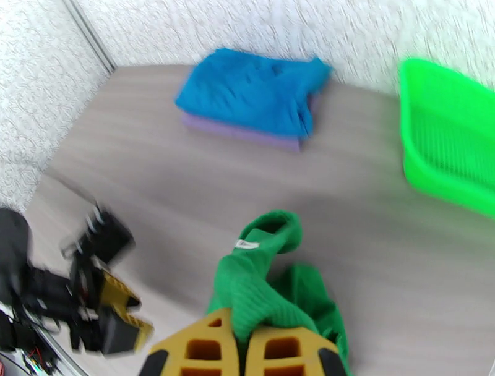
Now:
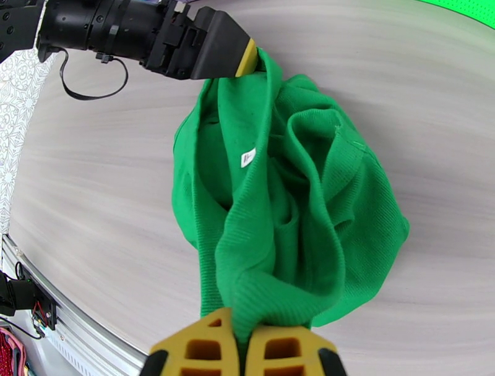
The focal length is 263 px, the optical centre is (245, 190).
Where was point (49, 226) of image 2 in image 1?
hidden
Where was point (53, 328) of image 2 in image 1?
[49, 373]
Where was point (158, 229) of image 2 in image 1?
hidden
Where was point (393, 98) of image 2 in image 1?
[376, 296]
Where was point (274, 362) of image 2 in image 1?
on the gripper
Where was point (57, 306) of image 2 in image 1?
[58, 359]
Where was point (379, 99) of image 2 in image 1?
[366, 297]
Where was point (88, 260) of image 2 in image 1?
hidden
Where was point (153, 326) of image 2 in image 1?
out of view
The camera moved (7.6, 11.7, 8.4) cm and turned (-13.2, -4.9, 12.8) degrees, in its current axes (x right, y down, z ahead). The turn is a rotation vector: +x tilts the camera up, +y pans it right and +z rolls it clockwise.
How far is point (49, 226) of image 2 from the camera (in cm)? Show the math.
Same point in image 1: hidden, so can't triangulate
Depth ≈ 36.1 cm
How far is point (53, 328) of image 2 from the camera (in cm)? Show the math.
Same point in image 1: (49, 373)
Lens distortion: too large to triangulate
Depth ≈ 32.0 cm
